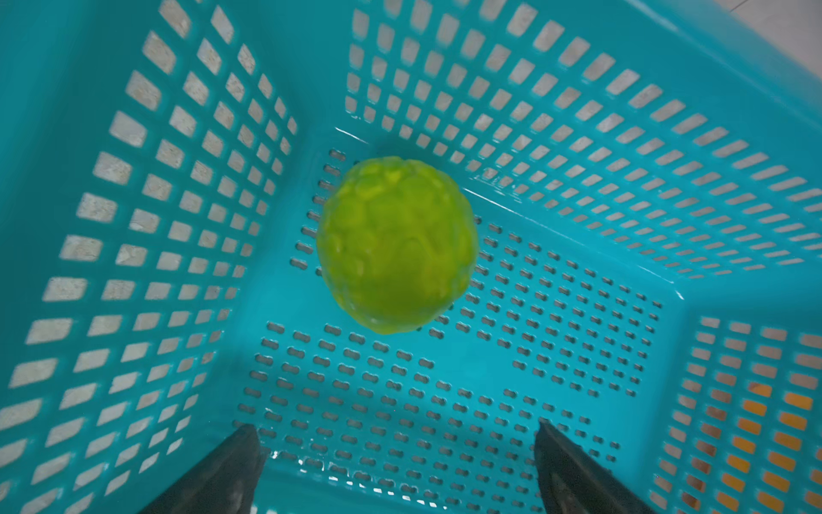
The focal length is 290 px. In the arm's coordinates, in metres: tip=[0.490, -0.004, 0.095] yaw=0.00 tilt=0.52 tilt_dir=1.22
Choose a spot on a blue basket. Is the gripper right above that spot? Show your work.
Blue basket: pixel (578, 209)
Where the gripper would land: (375, 365)
Offset right in the picture ≈ 0.115 m
Offset up in the picture ≈ 0.084 m
Picture right, in the arm's axes = (cos(yaw), sin(yaw)) = (cos(0.00), sin(0.00)) = (1.000, 0.000)
Picture up, in the arm's axes = (-sin(yaw), cos(yaw)) = (0.000, 1.000)
Move = offset right · picture right + offset up · picture up = 0.115 · (1.000, 0.000) + 0.084 · (0.000, 1.000) = (0.115, 0.084) m
Goal = tip + move = (0.490, -0.004) + (0.115, 0.084) = (0.605, 0.080) m
Distance to move = √(0.115² + 0.084²) = 0.142 m
Lined up (within 0.02 m)? 0.142 ≥ 0.02, so no
